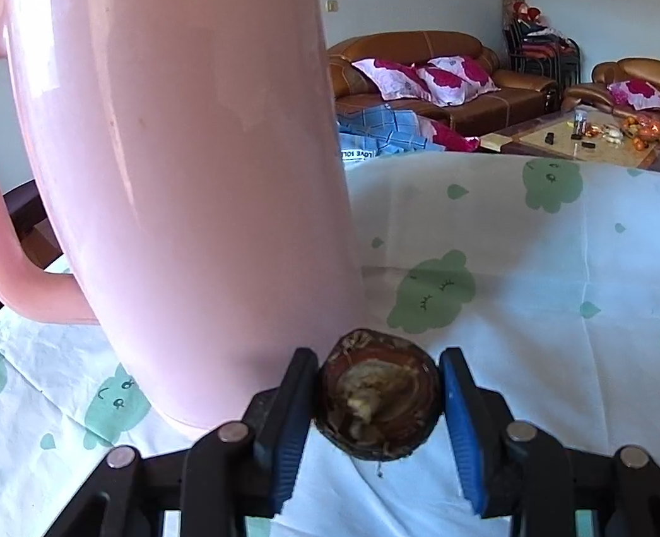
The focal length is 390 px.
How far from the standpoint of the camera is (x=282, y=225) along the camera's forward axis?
13.5 centimetres

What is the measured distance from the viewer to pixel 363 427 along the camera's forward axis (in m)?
0.10

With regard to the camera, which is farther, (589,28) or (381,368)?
(589,28)

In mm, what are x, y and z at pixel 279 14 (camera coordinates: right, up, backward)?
(-18, 80, -103)

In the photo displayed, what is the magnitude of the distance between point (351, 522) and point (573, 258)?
201mm

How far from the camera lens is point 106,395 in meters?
0.20

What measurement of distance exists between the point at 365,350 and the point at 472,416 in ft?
0.13

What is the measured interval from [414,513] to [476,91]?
2803mm

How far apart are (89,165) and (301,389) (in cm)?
9.3

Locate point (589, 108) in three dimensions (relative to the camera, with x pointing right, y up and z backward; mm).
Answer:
(1860, 1180, -2171)

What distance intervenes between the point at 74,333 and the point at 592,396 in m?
0.32

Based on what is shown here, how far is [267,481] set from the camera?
0.230ft

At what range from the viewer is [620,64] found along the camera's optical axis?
8.161 ft

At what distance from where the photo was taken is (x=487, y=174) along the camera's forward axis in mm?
246

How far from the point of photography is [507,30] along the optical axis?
3141 mm

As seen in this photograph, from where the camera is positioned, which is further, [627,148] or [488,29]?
[488,29]

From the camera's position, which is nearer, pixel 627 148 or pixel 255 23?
pixel 255 23

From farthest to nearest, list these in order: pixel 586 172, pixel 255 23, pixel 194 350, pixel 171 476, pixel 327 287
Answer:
pixel 586 172 > pixel 327 287 > pixel 194 350 > pixel 255 23 > pixel 171 476

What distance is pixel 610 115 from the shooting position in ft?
5.46

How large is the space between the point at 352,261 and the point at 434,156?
5.34 inches

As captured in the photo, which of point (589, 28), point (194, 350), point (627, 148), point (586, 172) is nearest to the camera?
point (194, 350)

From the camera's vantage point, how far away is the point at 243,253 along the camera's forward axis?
129 millimetres

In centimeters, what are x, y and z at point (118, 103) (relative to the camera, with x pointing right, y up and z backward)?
(-6.1, 4.5, -9.1)
